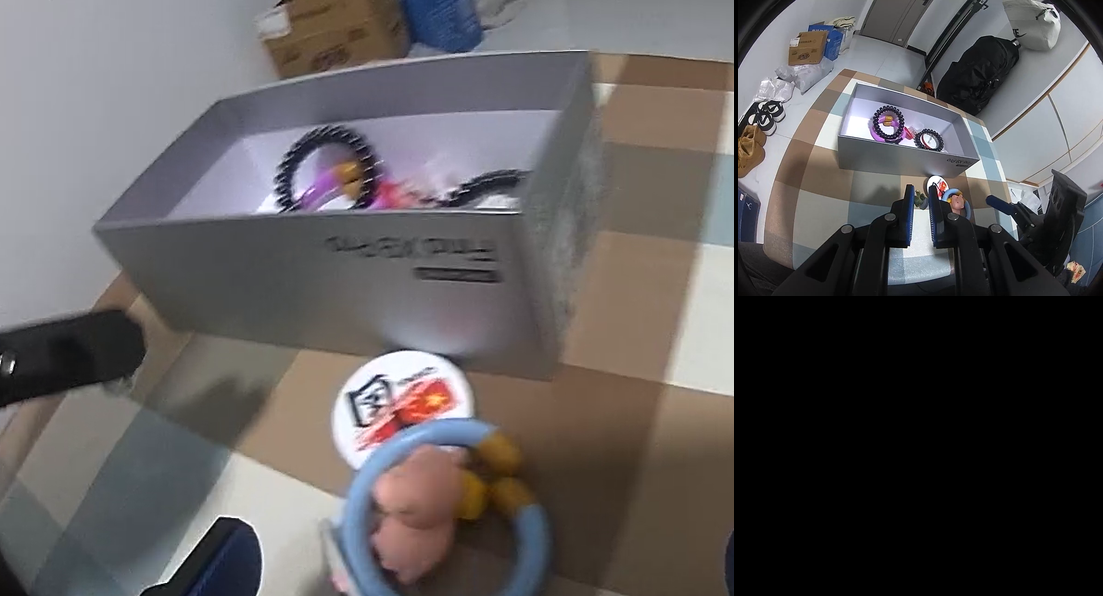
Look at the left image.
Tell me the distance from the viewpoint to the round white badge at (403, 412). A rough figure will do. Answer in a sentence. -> The camera sees the round white badge at (403, 412) at a depth of 16 cm.
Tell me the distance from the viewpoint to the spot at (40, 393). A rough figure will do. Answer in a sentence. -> The camera sees the spot at (40, 393) at a depth of 13 cm.
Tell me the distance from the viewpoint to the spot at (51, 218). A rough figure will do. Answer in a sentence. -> The camera sees the spot at (51, 218) at a depth of 92 cm.
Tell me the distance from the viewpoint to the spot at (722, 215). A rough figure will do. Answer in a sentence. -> The camera sees the spot at (722, 215) at a depth of 18 cm.
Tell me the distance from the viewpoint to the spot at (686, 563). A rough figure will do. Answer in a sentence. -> The camera sees the spot at (686, 563) at a depth of 11 cm.
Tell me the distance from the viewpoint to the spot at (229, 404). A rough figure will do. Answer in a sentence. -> The camera sees the spot at (229, 404) at a depth of 21 cm.
